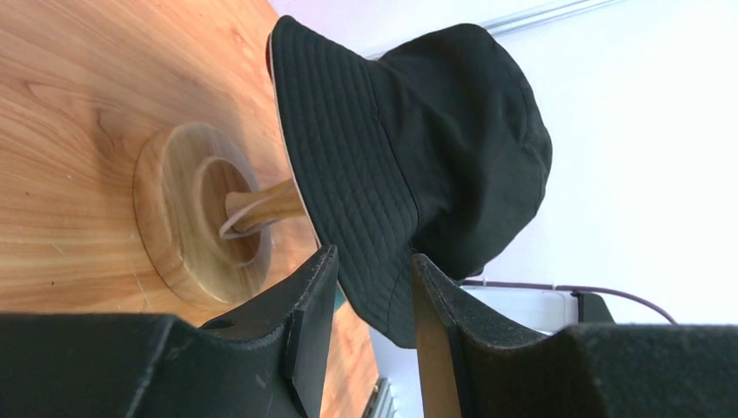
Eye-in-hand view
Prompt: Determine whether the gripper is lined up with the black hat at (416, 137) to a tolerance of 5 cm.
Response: Yes

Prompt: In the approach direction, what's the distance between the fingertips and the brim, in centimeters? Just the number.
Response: 5.5

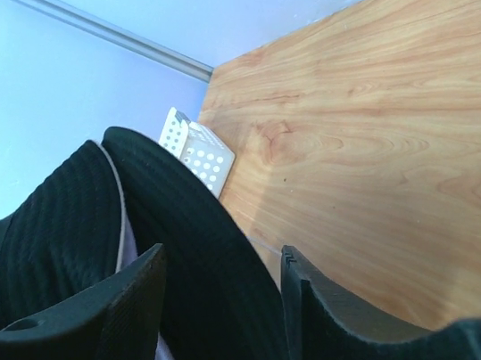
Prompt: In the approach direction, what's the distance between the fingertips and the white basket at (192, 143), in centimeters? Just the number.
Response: 35.7

